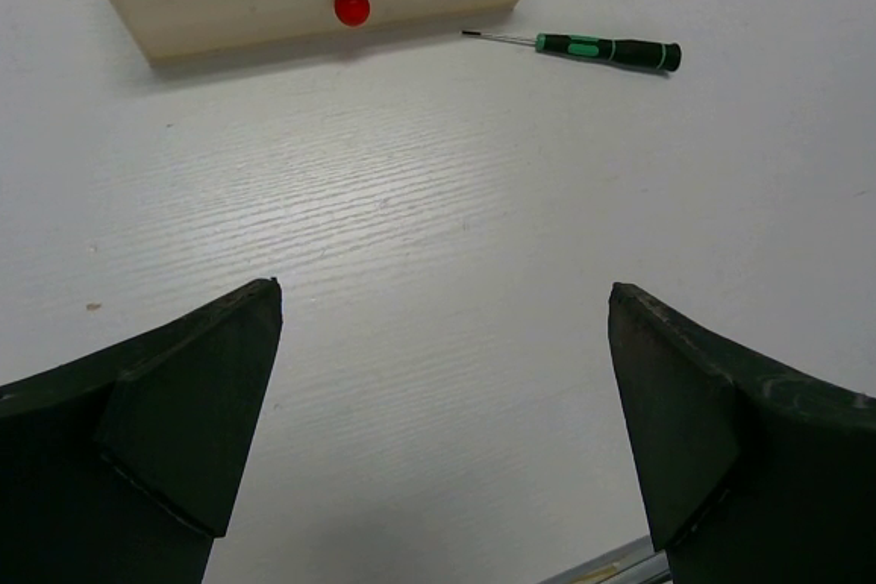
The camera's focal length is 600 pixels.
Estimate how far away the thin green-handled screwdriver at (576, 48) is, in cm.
40.2
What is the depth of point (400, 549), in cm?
30.9
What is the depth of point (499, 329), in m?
0.344
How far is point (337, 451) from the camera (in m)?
0.311
